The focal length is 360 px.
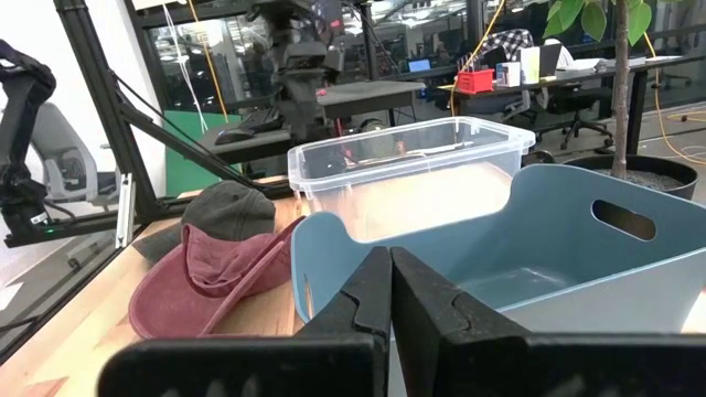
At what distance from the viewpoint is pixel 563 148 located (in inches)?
132.40

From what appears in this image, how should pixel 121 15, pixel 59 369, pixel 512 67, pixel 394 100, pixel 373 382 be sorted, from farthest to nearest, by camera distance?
pixel 121 15 → pixel 512 67 → pixel 394 100 → pixel 59 369 → pixel 373 382

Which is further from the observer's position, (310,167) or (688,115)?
(688,115)

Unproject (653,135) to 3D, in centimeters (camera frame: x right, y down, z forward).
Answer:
(288.4, -64.7, 348.2)

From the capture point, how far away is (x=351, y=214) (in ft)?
1.166

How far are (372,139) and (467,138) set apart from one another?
13.2cm

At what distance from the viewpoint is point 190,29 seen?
11.665 ft

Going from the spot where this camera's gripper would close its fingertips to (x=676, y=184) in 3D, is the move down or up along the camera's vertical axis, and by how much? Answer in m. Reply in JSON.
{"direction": "up", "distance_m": 0.035}

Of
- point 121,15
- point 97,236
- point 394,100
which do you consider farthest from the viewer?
point 121,15

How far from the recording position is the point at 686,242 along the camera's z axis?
0.814ft

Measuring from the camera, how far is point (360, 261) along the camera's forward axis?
352 mm

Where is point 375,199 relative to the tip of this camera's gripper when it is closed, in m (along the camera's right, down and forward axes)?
(0.005, -0.020, 0.243)

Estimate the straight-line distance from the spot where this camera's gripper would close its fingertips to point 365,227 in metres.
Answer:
0.255

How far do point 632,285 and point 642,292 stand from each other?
0.014 meters

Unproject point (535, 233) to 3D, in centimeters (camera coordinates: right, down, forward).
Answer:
(18.5, 3.4, 37.6)

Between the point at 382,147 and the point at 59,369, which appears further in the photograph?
the point at 382,147

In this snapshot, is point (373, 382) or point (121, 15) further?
point (121, 15)

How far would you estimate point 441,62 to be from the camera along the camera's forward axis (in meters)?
3.838

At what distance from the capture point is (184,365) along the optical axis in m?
0.035

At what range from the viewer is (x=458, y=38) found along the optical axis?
12.249 feet

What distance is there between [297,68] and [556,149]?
3.472 m

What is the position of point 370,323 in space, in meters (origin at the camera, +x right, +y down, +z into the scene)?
(0.002, 0.021, 0.062)

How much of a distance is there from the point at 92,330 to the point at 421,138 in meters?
0.486

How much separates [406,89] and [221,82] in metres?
3.170

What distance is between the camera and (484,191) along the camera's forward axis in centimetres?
37.7

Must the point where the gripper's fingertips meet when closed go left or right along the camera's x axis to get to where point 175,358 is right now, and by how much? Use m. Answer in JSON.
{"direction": "left", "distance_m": 0.028}

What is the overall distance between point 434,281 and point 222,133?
1.234 meters
